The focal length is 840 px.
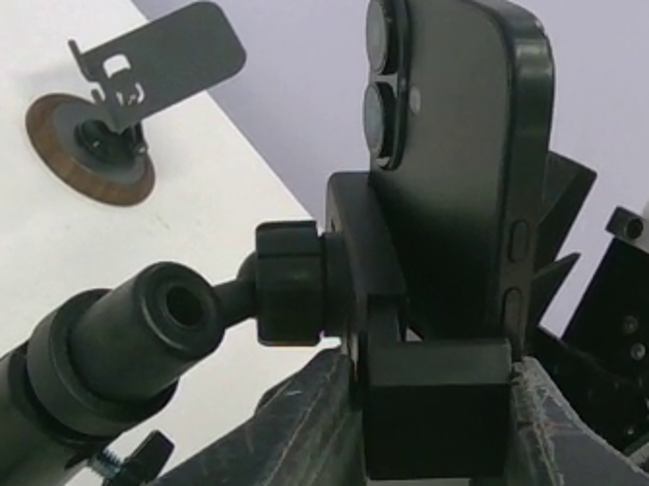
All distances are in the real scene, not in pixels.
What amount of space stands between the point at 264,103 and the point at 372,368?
705mm

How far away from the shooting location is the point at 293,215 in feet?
2.514

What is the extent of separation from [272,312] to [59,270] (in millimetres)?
390

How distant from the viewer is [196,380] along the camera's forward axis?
21.44 inches

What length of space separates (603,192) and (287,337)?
0.627 metres

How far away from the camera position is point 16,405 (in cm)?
16.0

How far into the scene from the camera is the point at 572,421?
103 millimetres

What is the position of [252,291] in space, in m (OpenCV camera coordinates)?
(-0.013, 0.009, 0.161)

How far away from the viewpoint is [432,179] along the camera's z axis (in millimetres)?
148

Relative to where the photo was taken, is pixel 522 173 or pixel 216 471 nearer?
pixel 216 471

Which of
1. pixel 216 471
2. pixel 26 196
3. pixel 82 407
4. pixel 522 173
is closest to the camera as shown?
pixel 216 471

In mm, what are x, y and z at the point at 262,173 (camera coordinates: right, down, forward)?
(-52, -61, 769)

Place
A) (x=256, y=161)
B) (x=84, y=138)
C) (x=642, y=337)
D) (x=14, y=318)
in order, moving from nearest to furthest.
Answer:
(x=642, y=337) < (x=14, y=318) < (x=84, y=138) < (x=256, y=161)

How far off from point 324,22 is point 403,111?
0.643m

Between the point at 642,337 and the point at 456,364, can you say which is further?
the point at 642,337

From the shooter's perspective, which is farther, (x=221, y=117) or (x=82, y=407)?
(x=221, y=117)

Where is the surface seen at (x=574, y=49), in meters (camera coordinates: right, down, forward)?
(0.216, -0.168, 0.710)

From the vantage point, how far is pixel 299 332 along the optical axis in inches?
6.46

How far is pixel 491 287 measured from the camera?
5.17 inches

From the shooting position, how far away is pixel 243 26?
80.7 centimetres

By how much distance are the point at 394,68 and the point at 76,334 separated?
0.076 m

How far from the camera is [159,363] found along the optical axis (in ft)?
0.487
